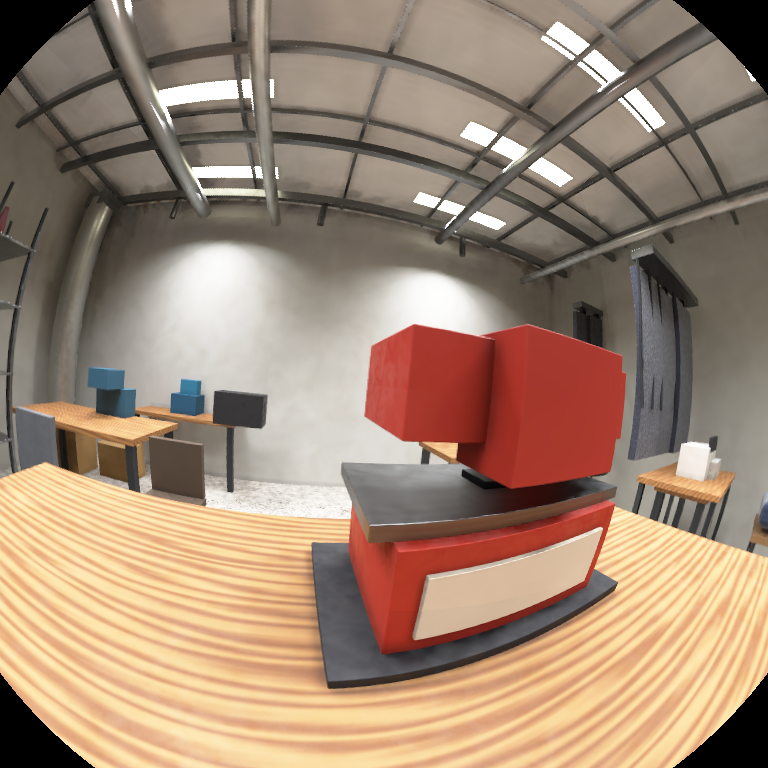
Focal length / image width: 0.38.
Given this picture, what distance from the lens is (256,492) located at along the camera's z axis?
2565 millimetres

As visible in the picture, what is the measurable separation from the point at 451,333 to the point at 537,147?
7.114 feet

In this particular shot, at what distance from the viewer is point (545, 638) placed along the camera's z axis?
0.978 ft

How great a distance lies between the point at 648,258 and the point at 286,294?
3.35 metres

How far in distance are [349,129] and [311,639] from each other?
286.3 cm

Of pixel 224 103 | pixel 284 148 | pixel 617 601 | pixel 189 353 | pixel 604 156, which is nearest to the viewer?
pixel 617 601

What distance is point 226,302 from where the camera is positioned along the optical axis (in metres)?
2.75

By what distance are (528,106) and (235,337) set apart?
3.37 meters

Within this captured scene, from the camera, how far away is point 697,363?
5.380 ft

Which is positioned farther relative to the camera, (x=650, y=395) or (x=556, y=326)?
(x=556, y=326)

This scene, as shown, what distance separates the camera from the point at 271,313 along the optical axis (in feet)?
9.48

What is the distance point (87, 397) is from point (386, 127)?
14.259ft

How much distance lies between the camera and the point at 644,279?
1401 mm

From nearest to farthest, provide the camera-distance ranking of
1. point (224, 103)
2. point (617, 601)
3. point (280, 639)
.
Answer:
point (280, 639) < point (617, 601) < point (224, 103)

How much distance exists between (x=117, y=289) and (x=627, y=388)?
621.3 cm

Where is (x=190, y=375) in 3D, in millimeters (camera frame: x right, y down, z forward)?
(-2102, -92, 2664)

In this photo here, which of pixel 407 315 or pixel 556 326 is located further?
pixel 556 326

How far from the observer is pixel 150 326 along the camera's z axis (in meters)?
2.51

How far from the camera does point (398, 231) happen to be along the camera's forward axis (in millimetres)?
3238

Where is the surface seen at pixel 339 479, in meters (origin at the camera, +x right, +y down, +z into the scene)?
(-0.499, 1.071, 3.105)

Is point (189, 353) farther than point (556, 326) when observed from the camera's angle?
No

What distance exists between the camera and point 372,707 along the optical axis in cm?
19.5

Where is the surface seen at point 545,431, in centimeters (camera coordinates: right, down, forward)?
(18.3, 5.4, 29.0)
